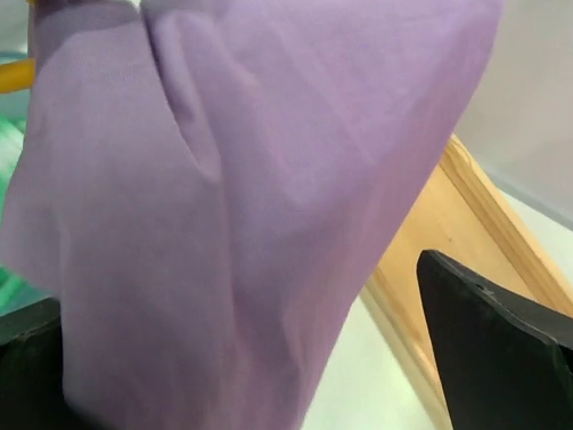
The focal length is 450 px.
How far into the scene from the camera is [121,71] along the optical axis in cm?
10.2

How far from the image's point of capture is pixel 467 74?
239 mm

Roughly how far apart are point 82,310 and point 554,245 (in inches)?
27.55

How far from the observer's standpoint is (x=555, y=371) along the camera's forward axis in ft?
0.232

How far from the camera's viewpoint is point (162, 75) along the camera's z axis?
0.110 metres

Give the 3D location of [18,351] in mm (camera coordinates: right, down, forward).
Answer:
(-43, 22, 74)

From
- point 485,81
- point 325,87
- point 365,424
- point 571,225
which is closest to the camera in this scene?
point 325,87

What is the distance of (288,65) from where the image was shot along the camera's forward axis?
144 millimetres

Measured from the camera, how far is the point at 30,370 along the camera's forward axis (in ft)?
0.252

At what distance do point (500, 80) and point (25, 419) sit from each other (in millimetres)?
635

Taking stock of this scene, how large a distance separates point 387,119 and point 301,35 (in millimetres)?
50

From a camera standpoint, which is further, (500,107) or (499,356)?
(500,107)

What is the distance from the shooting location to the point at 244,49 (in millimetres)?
133

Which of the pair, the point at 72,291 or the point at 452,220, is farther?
the point at 452,220

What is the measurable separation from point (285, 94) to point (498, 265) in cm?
54.9

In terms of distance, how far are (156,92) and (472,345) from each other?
9.5 centimetres

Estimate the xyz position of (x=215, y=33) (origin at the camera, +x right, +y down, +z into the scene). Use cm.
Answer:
(-2.0, -5.2, 12.5)

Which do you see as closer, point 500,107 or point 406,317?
point 406,317

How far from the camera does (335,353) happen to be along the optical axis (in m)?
0.507

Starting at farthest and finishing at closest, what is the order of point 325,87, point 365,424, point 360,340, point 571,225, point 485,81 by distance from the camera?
point 571,225 > point 485,81 > point 360,340 > point 365,424 > point 325,87

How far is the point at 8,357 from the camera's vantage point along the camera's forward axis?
0.071m

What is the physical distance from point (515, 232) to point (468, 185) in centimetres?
9.0

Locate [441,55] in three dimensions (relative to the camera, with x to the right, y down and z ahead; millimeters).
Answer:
(72, -74, 202)
